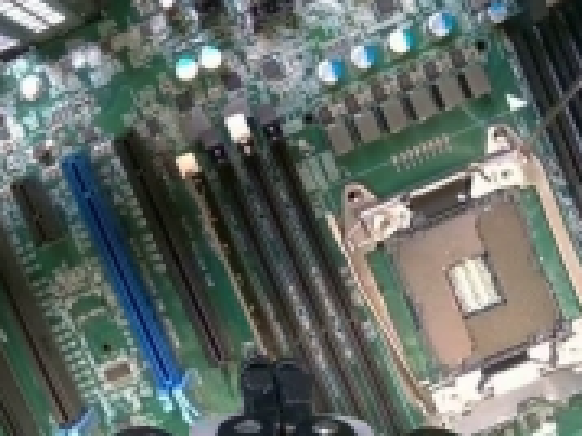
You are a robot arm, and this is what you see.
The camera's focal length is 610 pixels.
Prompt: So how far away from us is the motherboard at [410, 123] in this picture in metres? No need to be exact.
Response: Around 0.22 m

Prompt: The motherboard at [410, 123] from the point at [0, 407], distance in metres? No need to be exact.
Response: Around 0.18 m

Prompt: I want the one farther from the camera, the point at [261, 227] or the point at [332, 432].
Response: The point at [261, 227]

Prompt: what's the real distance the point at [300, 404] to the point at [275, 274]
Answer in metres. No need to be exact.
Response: Around 0.09 m

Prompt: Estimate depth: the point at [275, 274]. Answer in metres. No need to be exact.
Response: Around 0.22 m

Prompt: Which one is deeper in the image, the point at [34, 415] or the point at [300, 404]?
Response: The point at [34, 415]

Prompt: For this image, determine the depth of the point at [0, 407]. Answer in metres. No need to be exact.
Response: Around 0.21 m

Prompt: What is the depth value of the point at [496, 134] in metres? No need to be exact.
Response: Around 0.23 m

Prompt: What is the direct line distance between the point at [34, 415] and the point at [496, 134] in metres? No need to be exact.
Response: Around 0.20 m

